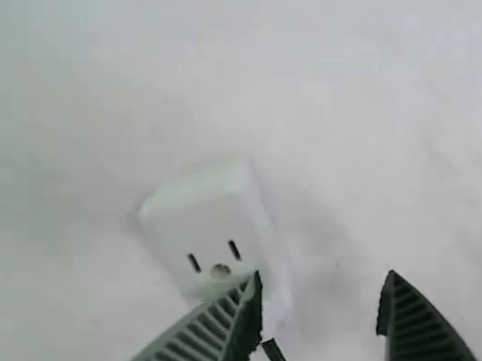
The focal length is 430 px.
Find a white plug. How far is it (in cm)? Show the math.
Position in the image: (204, 221)
Edge pixels: (174, 277), (276, 237)
Size in pixels = sqrt((276 - 174)**2 + (277 - 237)**2) = 110 px
Real size ~ 3.3 cm
Depth = focal length * real size / size in pixels = 430 * 3.3 / 110 = 12.9 cm
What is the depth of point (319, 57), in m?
0.096
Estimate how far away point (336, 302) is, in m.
0.133
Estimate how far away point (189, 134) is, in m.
0.105
